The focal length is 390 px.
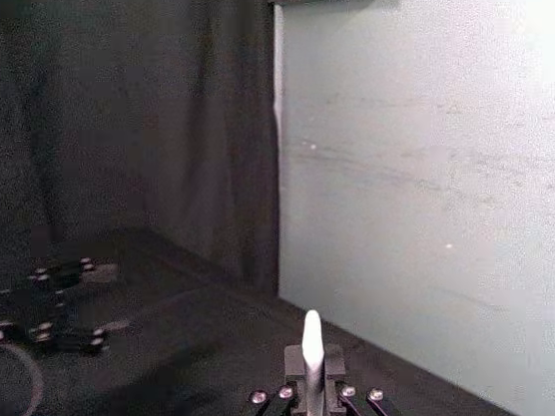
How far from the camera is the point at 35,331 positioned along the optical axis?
0.34m

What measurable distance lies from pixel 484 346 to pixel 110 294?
0.66 meters

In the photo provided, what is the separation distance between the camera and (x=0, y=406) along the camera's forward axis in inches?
15.80

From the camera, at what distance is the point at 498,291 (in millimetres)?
675

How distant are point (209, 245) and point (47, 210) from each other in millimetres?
355

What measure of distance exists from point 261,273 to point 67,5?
69.1 centimetres

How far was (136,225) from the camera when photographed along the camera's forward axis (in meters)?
0.90

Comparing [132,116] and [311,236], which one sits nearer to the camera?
[132,116]

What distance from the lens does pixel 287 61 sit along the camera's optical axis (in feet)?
2.88

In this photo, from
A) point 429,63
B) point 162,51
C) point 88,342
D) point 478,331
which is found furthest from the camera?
point 162,51

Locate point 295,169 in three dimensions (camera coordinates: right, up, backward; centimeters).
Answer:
(4.4, 9.2, -93.0)

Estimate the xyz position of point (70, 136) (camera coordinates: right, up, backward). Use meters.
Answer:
(-0.399, 0.139, -0.762)

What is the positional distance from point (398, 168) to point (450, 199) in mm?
112

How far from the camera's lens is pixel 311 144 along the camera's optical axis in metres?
0.88

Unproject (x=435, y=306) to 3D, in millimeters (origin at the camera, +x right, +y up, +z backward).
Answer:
(311, -194, -761)

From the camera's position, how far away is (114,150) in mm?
817

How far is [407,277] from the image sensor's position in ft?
2.59

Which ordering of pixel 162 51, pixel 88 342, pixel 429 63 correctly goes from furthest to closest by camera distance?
pixel 162 51
pixel 429 63
pixel 88 342

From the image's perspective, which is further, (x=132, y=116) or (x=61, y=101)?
(x=132, y=116)

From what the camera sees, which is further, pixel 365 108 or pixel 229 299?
pixel 365 108

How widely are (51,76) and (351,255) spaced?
688 millimetres

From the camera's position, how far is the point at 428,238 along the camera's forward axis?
0.74 m

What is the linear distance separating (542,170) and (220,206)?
656mm
